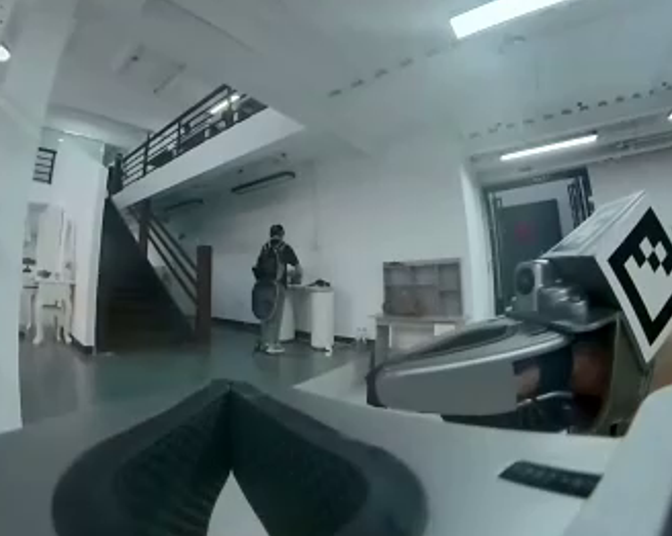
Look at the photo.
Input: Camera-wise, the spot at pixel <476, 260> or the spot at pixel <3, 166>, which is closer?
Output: The spot at pixel <3, 166>.
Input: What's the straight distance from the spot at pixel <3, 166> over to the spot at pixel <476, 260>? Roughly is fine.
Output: 4.1 m.
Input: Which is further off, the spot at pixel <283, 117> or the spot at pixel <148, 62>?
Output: The spot at pixel <148, 62>.
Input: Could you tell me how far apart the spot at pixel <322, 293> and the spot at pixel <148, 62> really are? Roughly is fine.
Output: 5.9 m.
